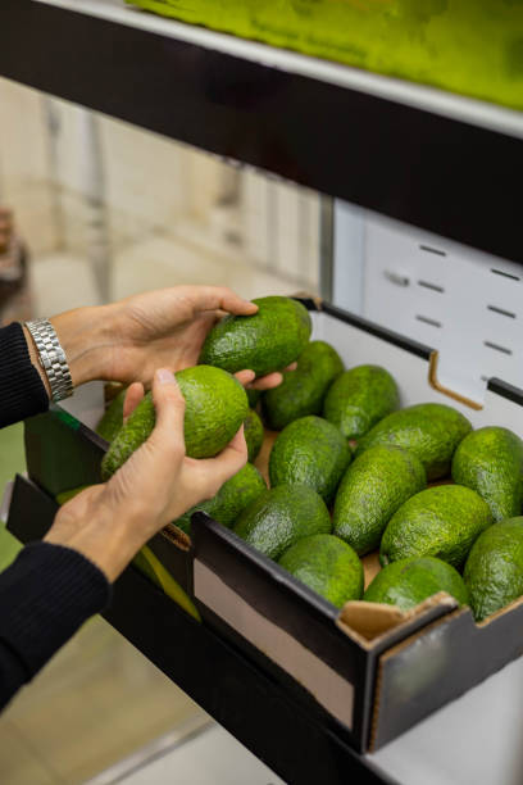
From the viewpoint of this photo, the spot at (335, 240) is 129.0 cm away.
The image puts the avocado seen at (200, 417) at a depth of 90.3 cm.
From the camera's viewpoint, the farther of the spot at (50, 45) and the spot at (514, 500) is the spot at (514, 500).
Relative to the camera, the spot at (99, 346) sits at a depth of 108.4 cm.
